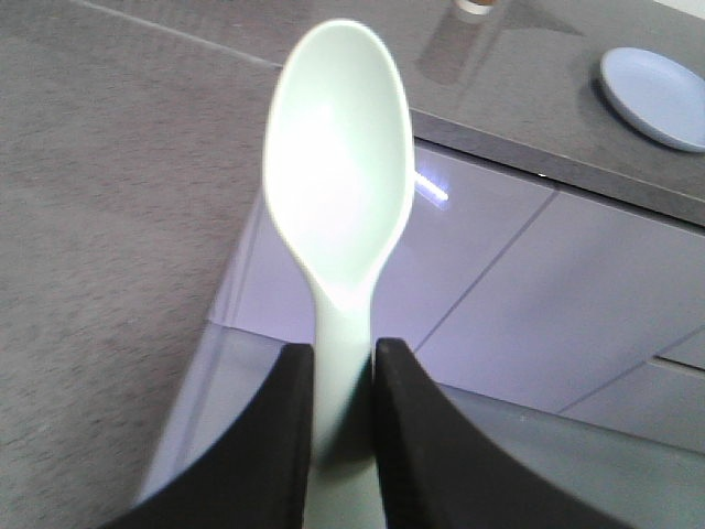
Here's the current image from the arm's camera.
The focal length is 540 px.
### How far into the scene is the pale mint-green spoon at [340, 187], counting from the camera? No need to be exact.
It's 0.14 m away.

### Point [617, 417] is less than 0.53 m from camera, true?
No

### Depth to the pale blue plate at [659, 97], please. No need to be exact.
Its depth is about 0.86 m.

